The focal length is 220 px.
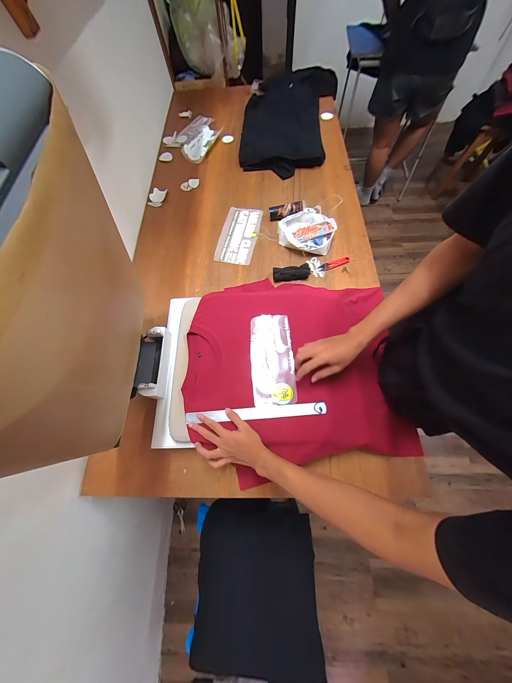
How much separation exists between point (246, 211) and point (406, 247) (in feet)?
5.193

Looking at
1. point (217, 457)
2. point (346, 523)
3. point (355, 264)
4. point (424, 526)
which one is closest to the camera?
point (424, 526)

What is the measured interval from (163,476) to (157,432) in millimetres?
134

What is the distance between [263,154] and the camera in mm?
993

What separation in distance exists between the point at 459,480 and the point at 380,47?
2.536 m

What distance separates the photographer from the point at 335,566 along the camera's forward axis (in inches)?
43.66

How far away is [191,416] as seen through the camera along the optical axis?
1.716 feet

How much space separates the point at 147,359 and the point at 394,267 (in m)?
1.902

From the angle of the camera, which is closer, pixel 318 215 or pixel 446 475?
pixel 318 215

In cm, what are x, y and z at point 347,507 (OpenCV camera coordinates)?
(14.0, 25.4, 33.5)

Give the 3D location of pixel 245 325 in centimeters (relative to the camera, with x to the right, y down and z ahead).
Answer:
(-2.9, -4.6, 61.3)

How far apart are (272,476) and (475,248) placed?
539 mm

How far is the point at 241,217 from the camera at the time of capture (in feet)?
2.933

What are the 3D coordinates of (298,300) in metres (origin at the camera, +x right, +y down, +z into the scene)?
(0.121, -0.118, 0.626)

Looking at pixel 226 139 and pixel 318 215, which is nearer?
pixel 318 215

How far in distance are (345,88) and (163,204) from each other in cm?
212.9

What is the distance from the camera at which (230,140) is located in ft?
3.538

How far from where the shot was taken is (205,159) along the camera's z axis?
101.8 centimetres

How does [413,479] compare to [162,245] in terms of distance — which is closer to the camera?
[413,479]

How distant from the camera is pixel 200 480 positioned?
0.570 m

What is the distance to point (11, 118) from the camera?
0.273 metres

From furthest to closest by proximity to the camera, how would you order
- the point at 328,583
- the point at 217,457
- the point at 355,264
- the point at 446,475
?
the point at 446,475, the point at 328,583, the point at 355,264, the point at 217,457

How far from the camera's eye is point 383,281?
1.680 meters
